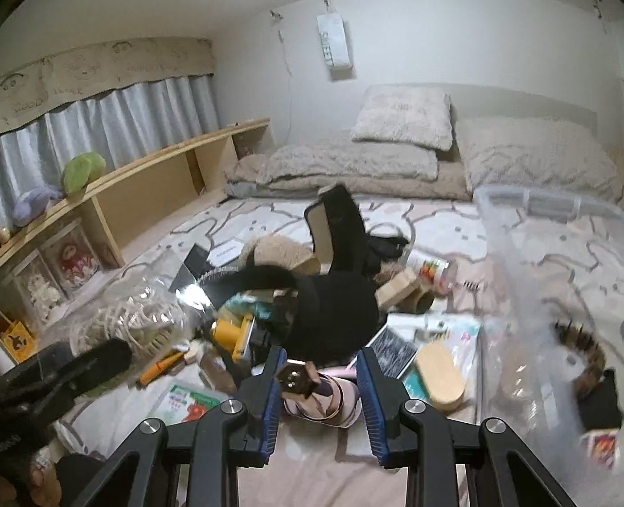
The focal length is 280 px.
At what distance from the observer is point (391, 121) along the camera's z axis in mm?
930

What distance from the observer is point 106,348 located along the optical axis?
0.103 metres

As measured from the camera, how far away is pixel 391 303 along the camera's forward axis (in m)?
0.393

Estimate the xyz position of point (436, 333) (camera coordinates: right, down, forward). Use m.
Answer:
(0.175, 0.108, 0.346)

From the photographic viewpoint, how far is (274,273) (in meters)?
0.341

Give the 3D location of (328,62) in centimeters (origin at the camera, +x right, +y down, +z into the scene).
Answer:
(6.4, -86.3, 101.7)

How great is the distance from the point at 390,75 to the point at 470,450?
135.2 cm

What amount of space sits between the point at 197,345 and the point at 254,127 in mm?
1176

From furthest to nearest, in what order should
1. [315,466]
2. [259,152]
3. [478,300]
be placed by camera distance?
[259,152] → [478,300] → [315,466]

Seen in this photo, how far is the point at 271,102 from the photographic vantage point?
1.323m

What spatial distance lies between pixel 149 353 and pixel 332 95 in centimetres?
136.8

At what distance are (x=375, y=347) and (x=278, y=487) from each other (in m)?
0.205

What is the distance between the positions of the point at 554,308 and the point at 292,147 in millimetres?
994

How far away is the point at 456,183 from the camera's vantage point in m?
0.792

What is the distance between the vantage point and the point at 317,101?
1237 millimetres

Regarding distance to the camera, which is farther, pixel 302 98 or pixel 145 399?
pixel 302 98

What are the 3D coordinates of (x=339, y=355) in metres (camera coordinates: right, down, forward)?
(0.034, 0.123, 0.316)

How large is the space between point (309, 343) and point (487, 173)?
0.806 m

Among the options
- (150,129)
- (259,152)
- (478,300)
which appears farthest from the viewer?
(259,152)

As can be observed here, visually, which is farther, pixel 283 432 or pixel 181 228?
pixel 181 228

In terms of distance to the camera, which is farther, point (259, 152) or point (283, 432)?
point (259, 152)

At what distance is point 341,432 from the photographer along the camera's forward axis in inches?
10.32

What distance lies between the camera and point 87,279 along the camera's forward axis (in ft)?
2.149
